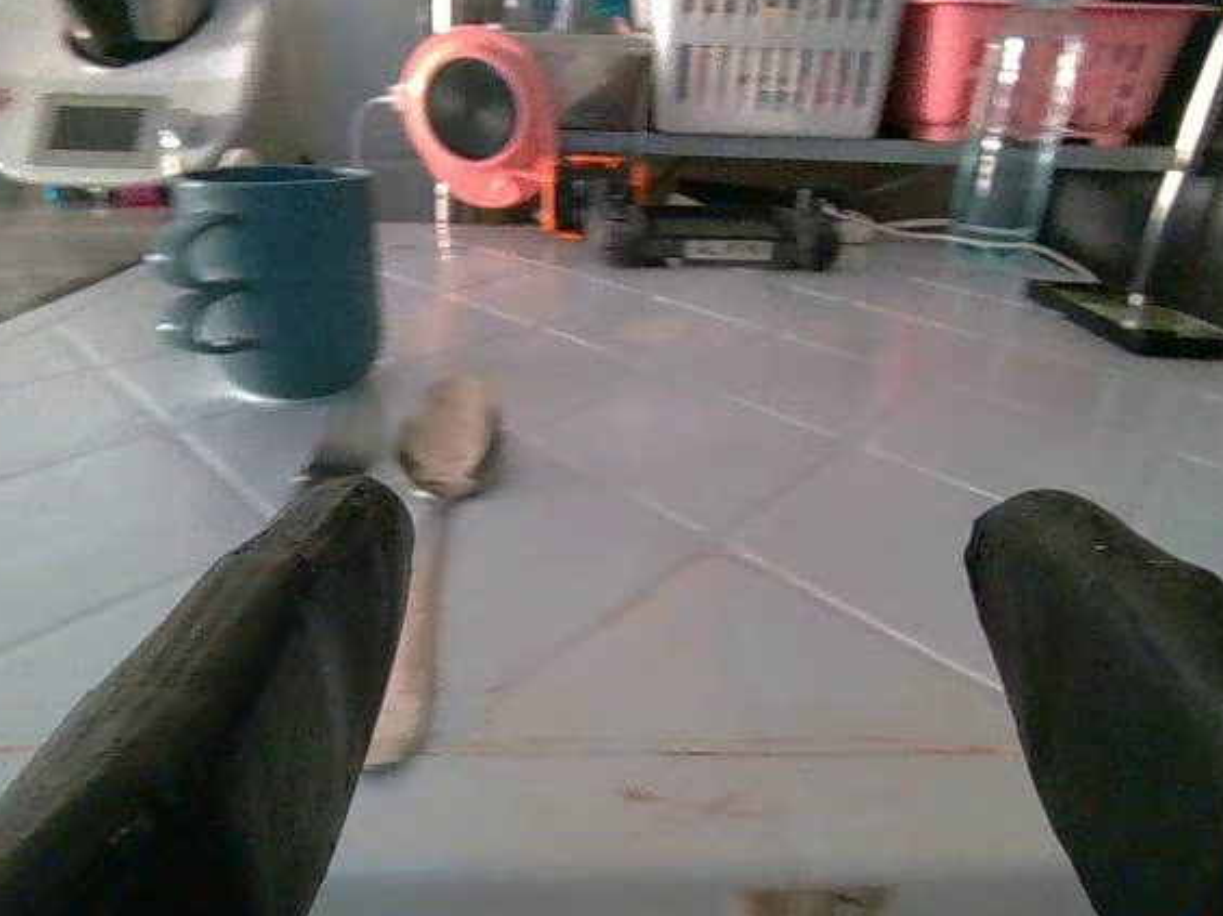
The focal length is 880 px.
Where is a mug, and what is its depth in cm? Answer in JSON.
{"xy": [275, 273], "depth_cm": 36.2}
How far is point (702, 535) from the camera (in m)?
0.30
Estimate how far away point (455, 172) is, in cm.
81.2
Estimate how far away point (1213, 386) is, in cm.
48.2
